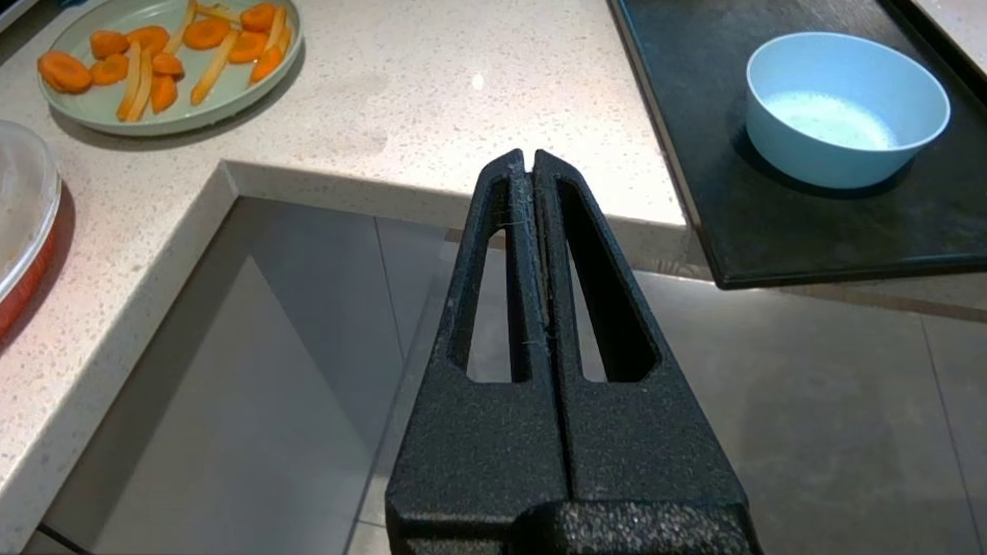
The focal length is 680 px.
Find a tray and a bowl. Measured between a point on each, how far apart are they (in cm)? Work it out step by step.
Tray: at (677, 33), depth ≈ 54.7 cm
Bowl: at (847, 107), depth ≈ 47.4 cm
Gap in the image plane ≈ 12.1 cm
Depth gap = 54.7 − 47.4 = 7.3 cm
Straight-line distance = √(gap in the image plane² + depth gap²) = √(12.1² + 7.3²) = 14.1 cm
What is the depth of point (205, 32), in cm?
54.5
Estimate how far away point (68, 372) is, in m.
0.356
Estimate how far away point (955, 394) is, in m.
1.204
